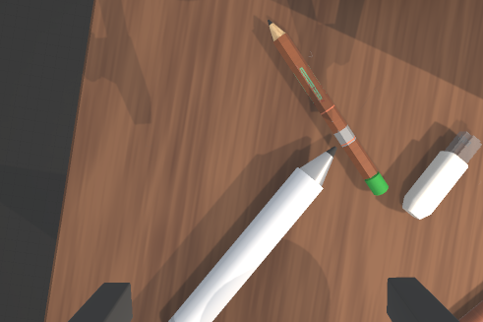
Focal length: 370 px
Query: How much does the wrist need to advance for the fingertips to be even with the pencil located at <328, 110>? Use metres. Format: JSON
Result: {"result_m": 0.093}
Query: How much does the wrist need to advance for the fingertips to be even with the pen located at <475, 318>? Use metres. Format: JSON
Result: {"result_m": 0.088}
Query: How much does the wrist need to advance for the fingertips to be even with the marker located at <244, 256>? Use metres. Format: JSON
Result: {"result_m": 0.073}
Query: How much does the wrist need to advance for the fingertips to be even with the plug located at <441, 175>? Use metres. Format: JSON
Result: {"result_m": 0.088}
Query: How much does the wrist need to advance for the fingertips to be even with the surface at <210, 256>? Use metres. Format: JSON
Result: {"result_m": 0.089}
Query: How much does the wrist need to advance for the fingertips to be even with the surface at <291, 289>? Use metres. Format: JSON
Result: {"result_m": 0.091}
